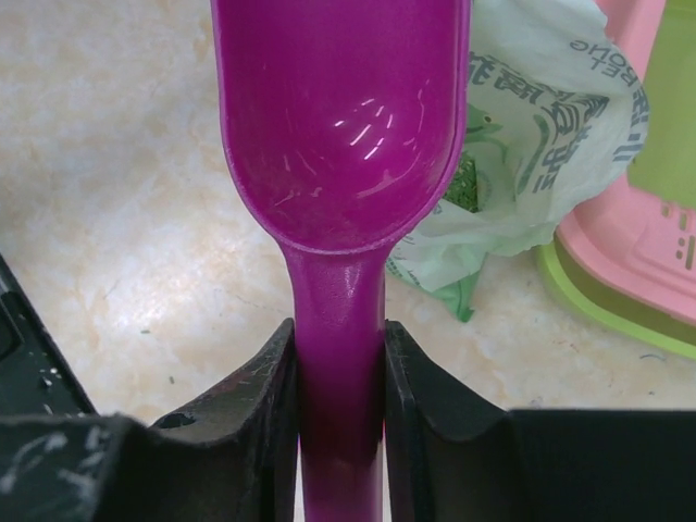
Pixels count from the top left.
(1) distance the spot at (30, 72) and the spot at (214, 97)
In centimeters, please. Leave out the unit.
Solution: 18.6
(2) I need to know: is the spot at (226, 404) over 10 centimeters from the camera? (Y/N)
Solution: N
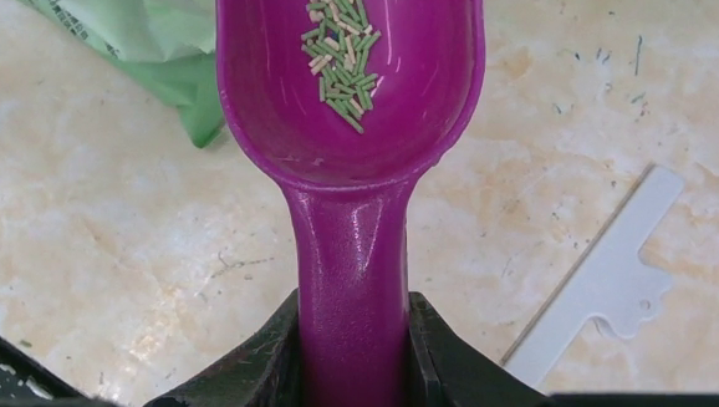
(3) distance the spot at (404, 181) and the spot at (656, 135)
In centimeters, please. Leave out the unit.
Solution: 26.8
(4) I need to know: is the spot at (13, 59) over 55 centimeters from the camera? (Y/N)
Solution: N
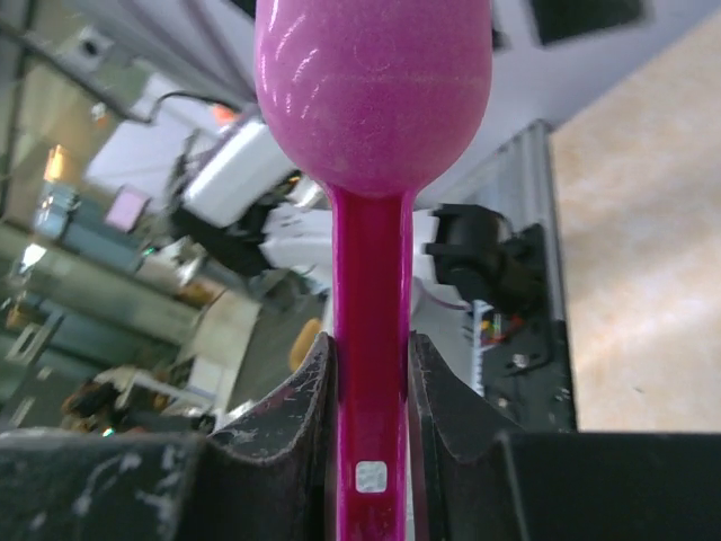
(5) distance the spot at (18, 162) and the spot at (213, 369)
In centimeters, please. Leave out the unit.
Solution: 227.2
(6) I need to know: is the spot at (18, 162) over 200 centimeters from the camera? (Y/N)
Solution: Y
